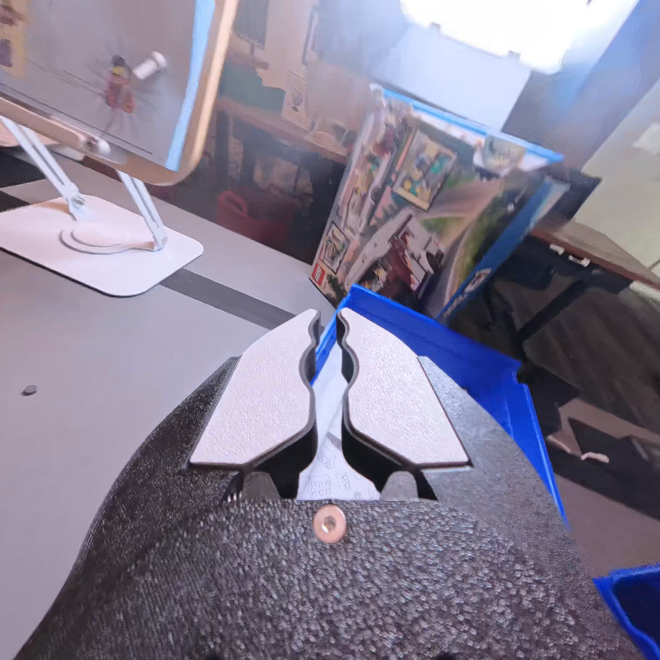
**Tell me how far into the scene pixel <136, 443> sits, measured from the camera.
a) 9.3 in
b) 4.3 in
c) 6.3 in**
a) 9.3 in

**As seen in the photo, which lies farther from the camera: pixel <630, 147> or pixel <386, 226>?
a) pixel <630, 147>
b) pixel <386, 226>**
a) pixel <630, 147>

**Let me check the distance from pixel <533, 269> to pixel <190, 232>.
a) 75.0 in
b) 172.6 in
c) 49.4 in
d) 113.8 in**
a) 75.0 in

